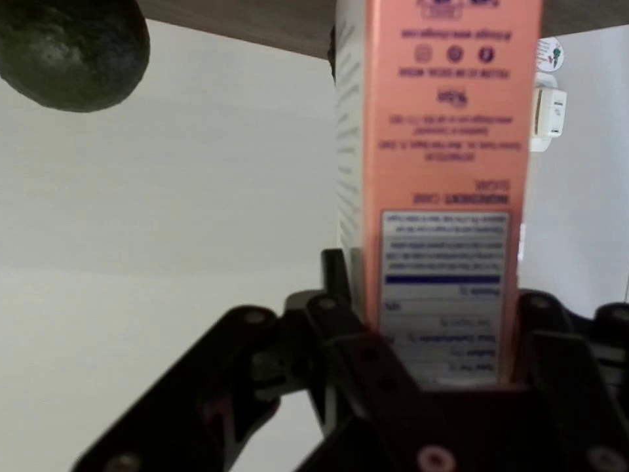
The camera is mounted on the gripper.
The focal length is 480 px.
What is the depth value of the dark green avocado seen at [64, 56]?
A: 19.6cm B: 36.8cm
A
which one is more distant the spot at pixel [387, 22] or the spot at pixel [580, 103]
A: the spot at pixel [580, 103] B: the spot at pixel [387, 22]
A
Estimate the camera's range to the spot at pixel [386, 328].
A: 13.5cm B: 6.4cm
A
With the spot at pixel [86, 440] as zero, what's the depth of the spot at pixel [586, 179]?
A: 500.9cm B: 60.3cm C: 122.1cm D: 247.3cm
B
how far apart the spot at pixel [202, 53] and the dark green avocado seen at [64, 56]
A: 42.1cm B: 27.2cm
B
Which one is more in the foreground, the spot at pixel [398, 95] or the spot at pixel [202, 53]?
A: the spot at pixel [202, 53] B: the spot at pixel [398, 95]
B
